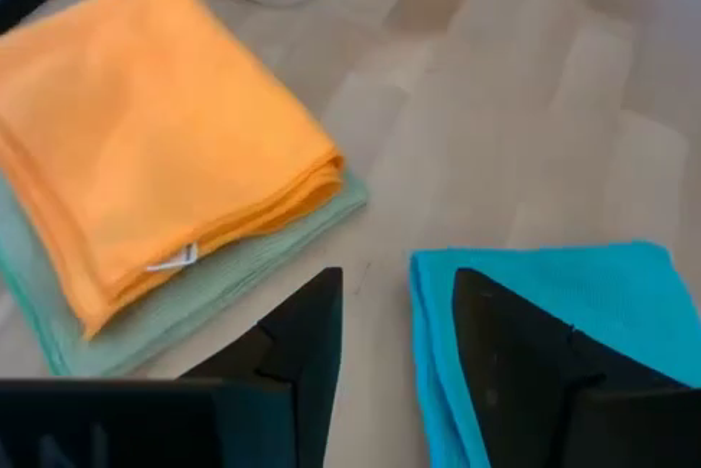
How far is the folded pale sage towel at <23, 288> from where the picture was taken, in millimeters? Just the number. 233
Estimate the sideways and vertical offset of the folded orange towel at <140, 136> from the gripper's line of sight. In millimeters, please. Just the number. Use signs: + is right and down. -133, -7
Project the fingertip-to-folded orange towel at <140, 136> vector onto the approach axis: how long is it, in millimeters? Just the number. 163
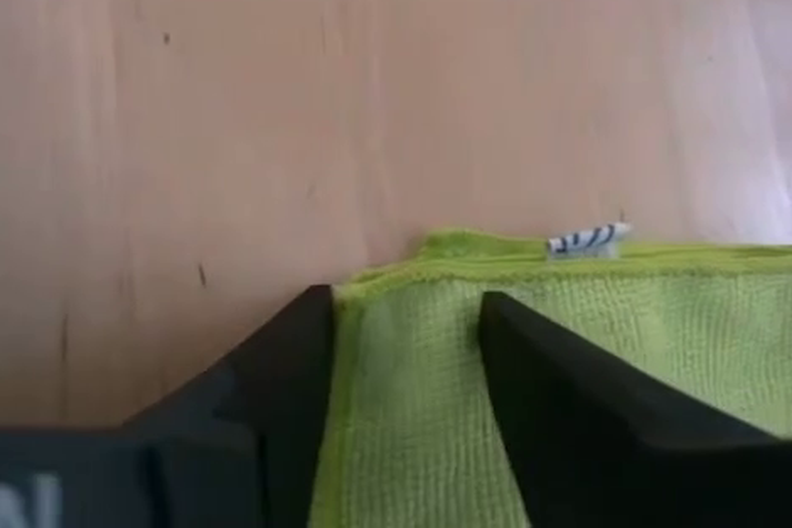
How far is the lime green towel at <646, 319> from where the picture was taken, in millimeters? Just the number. 121
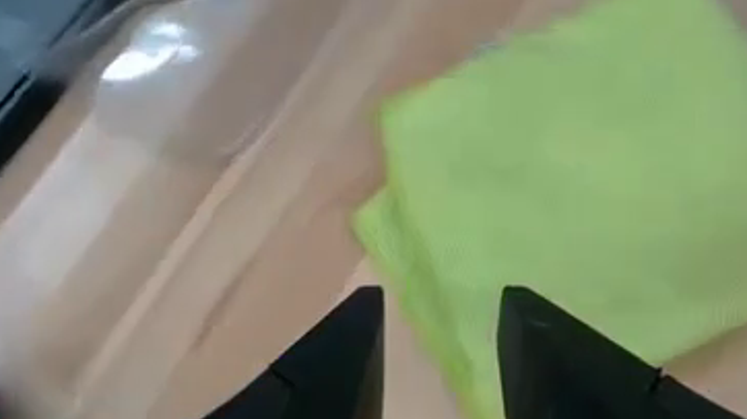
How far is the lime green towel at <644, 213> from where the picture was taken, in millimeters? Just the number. 258
